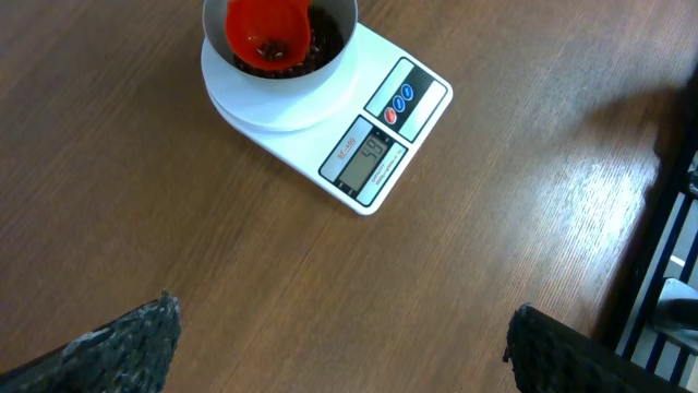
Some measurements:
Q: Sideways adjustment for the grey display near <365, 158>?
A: right by 0.6 inches
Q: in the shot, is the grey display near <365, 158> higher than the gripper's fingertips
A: yes
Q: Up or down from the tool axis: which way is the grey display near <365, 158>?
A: down
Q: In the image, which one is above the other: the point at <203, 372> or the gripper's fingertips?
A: the gripper's fingertips
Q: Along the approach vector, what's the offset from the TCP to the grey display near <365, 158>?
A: 9.1 inches
